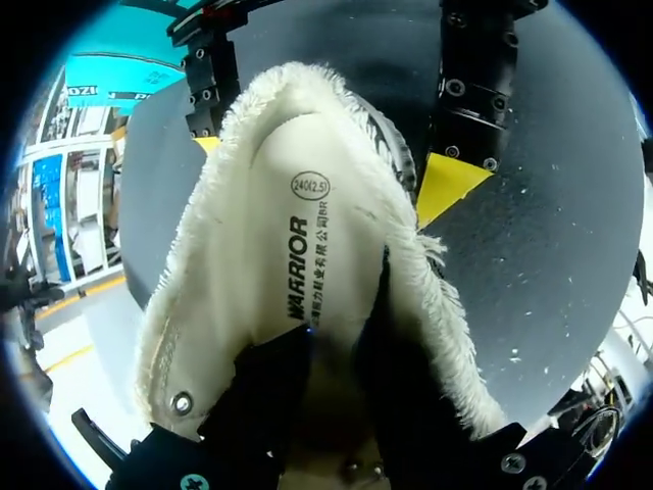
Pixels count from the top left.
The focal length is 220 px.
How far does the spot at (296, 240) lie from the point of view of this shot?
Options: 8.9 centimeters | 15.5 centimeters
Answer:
8.9 centimeters
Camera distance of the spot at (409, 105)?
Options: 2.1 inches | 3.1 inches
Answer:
3.1 inches
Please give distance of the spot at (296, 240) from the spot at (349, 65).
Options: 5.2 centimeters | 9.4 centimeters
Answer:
9.4 centimeters
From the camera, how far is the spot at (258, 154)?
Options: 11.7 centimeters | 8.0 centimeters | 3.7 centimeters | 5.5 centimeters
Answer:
8.0 centimeters
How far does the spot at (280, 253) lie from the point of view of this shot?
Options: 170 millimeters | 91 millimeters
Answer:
91 millimeters
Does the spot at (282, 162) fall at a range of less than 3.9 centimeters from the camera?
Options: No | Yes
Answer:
No
